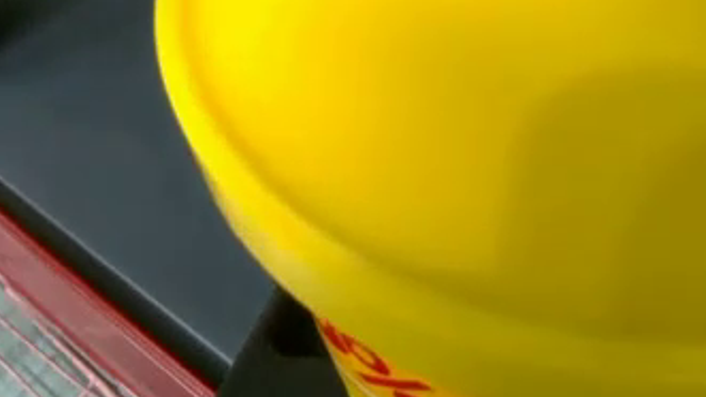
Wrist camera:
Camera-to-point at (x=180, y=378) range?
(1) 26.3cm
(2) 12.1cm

1

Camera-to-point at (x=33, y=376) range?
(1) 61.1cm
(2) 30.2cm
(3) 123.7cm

3

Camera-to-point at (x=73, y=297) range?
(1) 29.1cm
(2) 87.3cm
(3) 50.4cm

1

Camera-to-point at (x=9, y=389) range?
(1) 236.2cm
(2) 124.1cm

2

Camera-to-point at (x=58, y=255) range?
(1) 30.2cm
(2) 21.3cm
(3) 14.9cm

1

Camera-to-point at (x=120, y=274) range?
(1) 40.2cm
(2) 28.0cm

2

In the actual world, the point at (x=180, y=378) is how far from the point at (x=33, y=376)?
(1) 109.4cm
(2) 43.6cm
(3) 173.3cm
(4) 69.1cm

1

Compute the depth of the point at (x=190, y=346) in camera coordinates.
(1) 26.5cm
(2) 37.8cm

1

